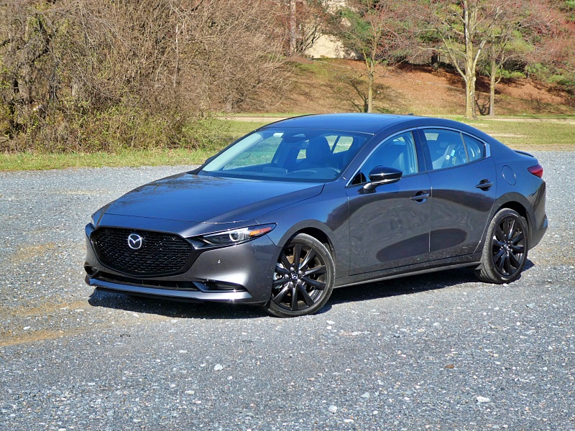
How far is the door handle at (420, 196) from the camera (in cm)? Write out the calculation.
Edge pixels: (410, 199), (429, 194)
Real span ≈ 16.1 cm
Span in the image = sqrt((429 - 410)^2 + (199 - 194)^2) = 20 px
Focal length ≈ 1630 px
Distance from the camera = focal length * real span / span in the image = 1630 * 16.1 / 20 = 1312.2 cm
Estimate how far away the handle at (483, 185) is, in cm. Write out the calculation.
Edge pixels: (475, 185), (492, 185)
Real span ≈ 14.2 cm
Span in the image = 492 - 475 = 17 px
Distance from the camera = focal length * real span / span in the image = 1630 * 14.2 / 17 = 1361.5 cm
